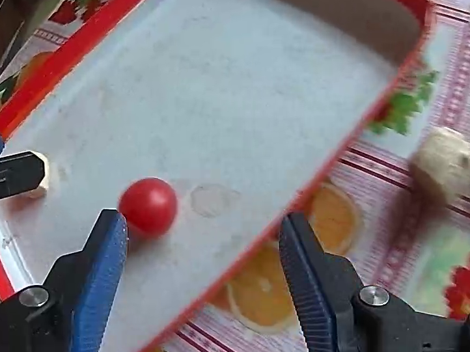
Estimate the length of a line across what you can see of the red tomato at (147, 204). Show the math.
Real span ≈ 3.0 cm
Opposite edges: (126, 189), (172, 222)
Span in pixels = √((172 - 126)² + (222 - 189)²) = 57 px
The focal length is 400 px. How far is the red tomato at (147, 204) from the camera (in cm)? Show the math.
Depth = focal length × real span / span in pixels = 400 × 3.0 / 57 = 21.1 cm
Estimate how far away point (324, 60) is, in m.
0.237
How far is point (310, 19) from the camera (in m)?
0.256
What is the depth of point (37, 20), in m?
0.389
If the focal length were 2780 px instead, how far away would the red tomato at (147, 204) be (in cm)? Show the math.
Depth = focal length × real span / span in pixels = 2780 × 3.0 / 57 = 146.3 cm
